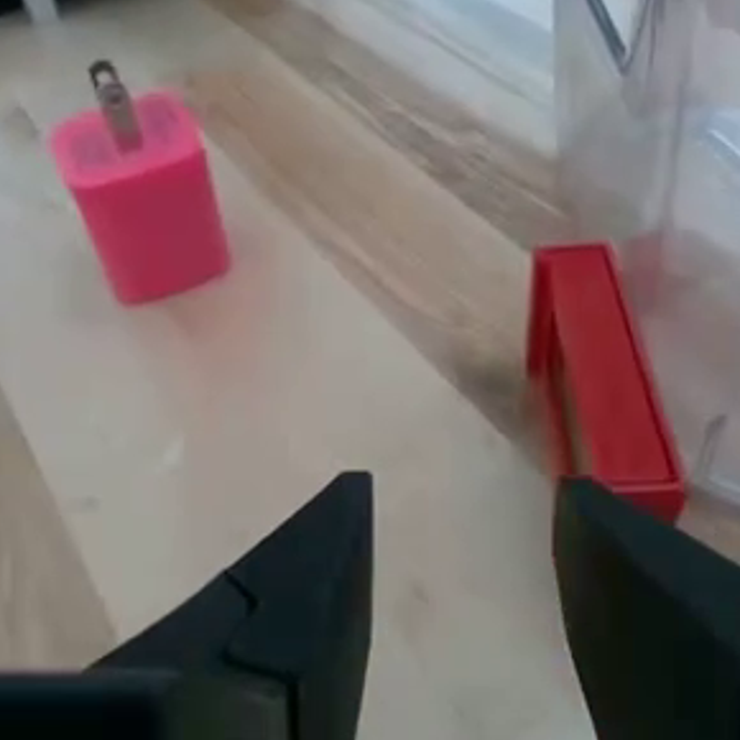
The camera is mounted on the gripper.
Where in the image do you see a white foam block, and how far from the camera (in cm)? I can't spot any white foam block.
Locate a pink plug-shaped block with one point. (x=146, y=190)
